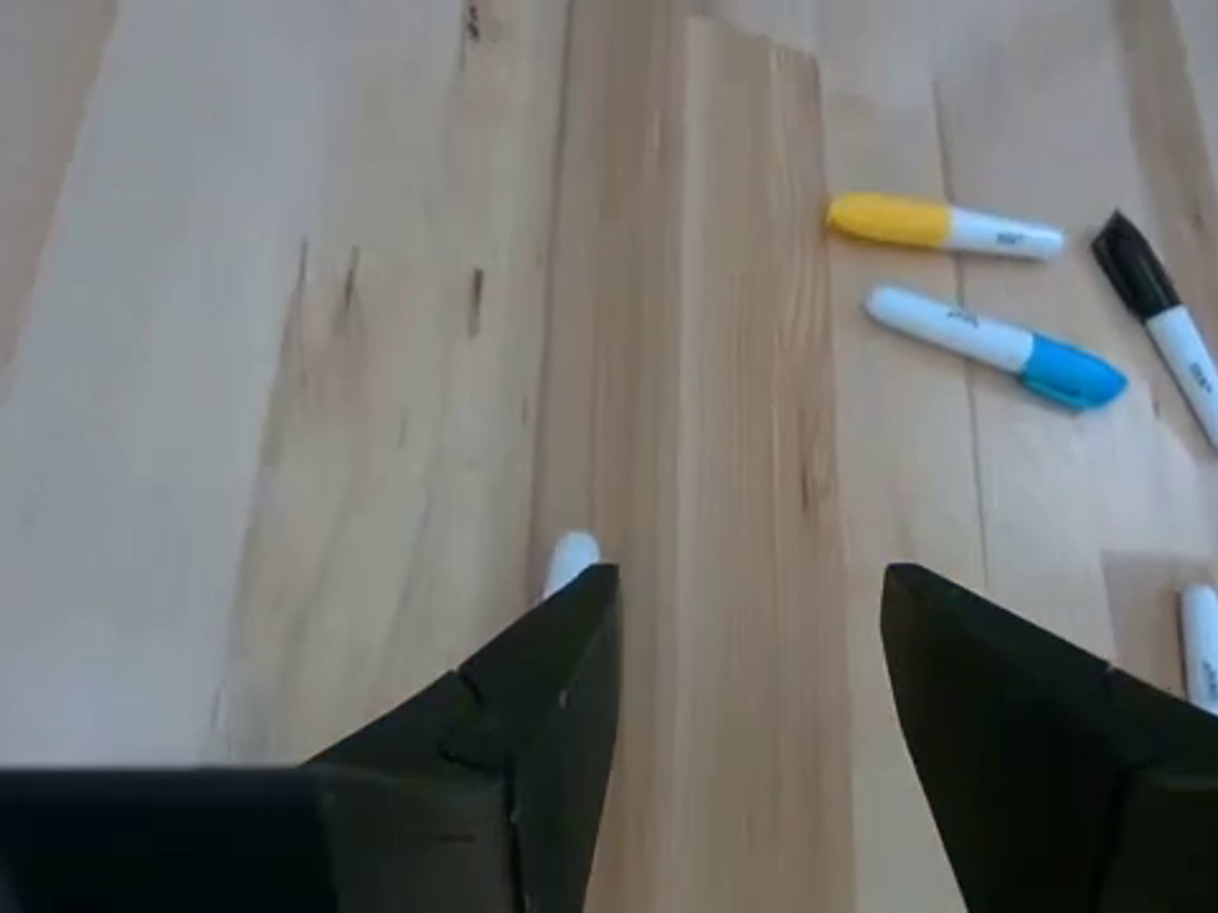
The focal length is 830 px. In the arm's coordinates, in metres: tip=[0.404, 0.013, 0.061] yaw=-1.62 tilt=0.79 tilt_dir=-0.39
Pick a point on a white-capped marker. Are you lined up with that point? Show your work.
White-capped marker: at (1206, 658)
Spot straight below the gripper: (626, 676)
Error right in the image ≈ 0.168 m
Error up in the image ≈ 0.012 m
Image right, in the arm's axes = (cos(yaw), sin(yaw)) = (cos(-1.62), sin(-1.62)) = (-0.049, -0.999)
Image up, in the arm's axes = (-sin(yaw), cos(yaw)) = (0.999, -0.049)
Move = error right × image right + error up × image up = 0.168 × (-0.049, -0.999) + 0.012 × (0.999, -0.049) = (0.004, -0.168) m
Target = tip + move = (0.404, 0.013) + (0.004, -0.168) = (0.408, -0.155) m
Length of the move = √(0.004² + (-0.168)²) = 0.168 m
Lined up (within 0.02 m)? 0.168 ≥ 0.02, so no
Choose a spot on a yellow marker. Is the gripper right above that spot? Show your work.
Yellow marker: at (897, 219)
Spot straight below the gripper: (626, 676)
Error right in the image ≈ 0.073 m
Error up in the image ≈ 0.129 m
Image right, in the arm's axes = (cos(yaw), sin(yaw)) = (cos(-1.62), sin(-1.62)) = (-0.049, -0.999)
Image up, in the arm's axes = (-sin(yaw), cos(yaw)) = (0.999, -0.049)
Move = error right × image right + error up × image up = 0.073 × (-0.049, -0.999) + 0.129 × (0.999, -0.049) = (0.125, -0.079) m
Target = tip + move = (0.404, 0.013) + (0.125, -0.079) = (0.529, -0.066) m
Length of the move = √(0.125² + (-0.079)²) = 0.148 m
Lined up (within 0.02 m)? 0.148 ≥ 0.02, so no
